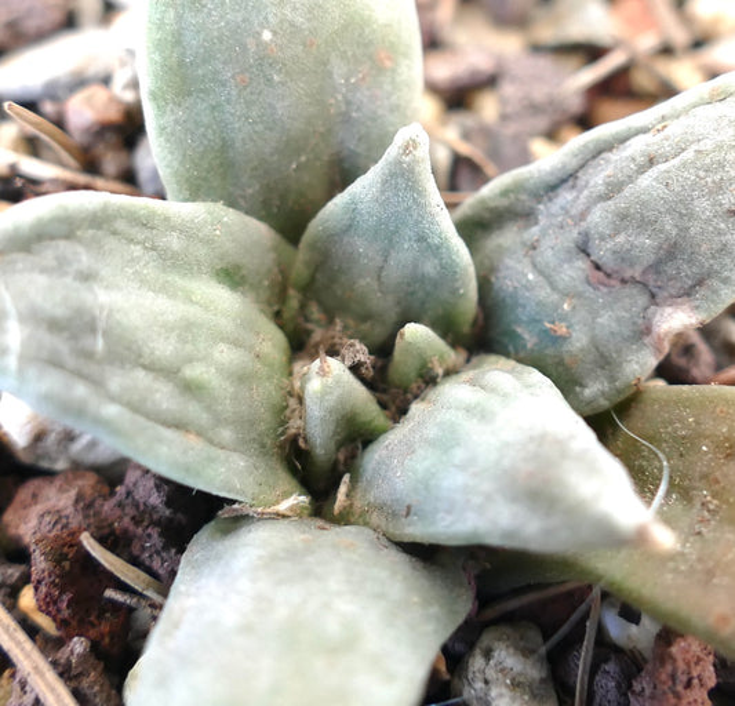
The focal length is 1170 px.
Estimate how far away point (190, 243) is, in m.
0.07
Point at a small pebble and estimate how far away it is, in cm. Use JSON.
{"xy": [535, 94], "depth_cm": 10.7}
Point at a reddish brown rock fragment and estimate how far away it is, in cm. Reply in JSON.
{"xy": [76, 589], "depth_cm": 7.5}
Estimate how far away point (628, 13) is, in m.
0.11
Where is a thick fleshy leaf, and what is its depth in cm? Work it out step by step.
Pixel: (497, 469)
Edge pixels: (364, 455), (632, 486)
Apparent size = √((632 - 364)² + (486 - 455)²) = 270 px
Actual size ≈ 1.5 cm
Distance = focal length · actual size / apparent size = 1170 · 1.5 / 270 = 6.5 cm
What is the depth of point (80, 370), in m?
0.06
